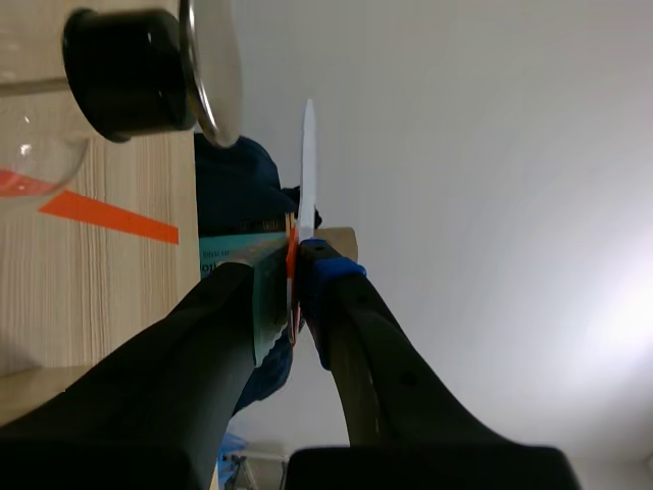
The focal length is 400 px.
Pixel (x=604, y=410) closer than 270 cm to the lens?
Yes.
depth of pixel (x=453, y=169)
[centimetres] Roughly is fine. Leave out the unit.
104
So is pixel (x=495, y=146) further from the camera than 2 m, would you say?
No.
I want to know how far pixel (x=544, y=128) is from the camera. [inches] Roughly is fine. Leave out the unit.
39
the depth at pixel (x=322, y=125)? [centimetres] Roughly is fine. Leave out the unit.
97
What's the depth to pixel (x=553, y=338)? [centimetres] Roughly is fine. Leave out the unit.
143
